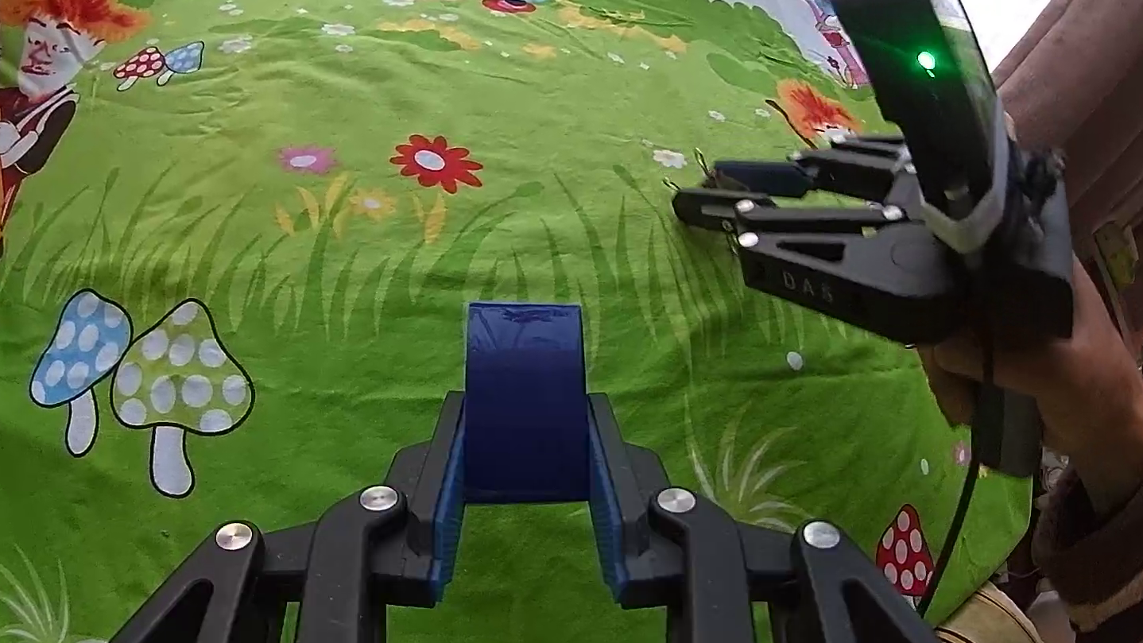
Query: how wide the dark blue block at (525, 354) is? Give it in inches. Just the number.
Result: 1.1
Query: Can you measure the green cartoon-print cloth at (277, 110) to the dark blue block at (525, 354)? Give it in inches. Just the number.
Result: 7.1
Query: What is the real-world size of the dark blue block at (525, 354) at its longest? Give it in inches. Just the number.
Result: 1.8
